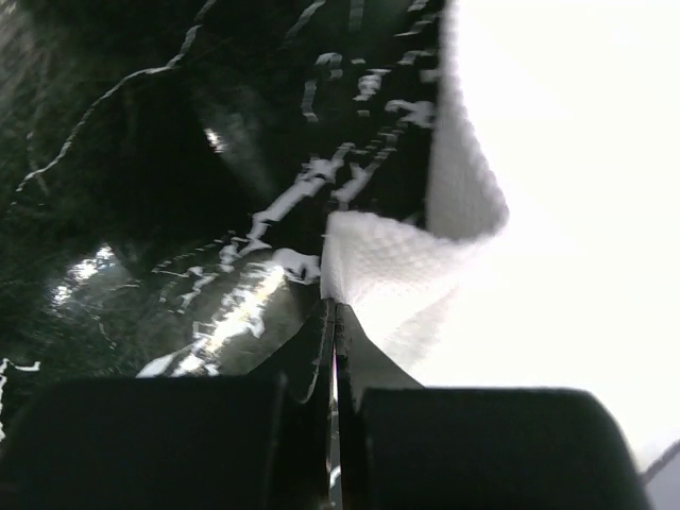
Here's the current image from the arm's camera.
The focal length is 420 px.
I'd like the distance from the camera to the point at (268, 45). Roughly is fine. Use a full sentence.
The depth of the point at (268, 45) is 5 in.
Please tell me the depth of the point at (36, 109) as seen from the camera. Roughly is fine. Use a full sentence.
From where the picture was taken, the point at (36, 109) is about 4 in away.
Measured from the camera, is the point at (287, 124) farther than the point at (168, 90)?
Yep.
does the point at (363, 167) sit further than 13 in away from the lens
Nope.
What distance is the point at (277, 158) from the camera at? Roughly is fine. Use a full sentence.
The scene depth at the point at (277, 158) is 6 in.
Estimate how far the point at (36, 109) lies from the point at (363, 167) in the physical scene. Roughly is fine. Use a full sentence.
The Euclidean distance from the point at (363, 167) to the point at (36, 109) measures 4 in.
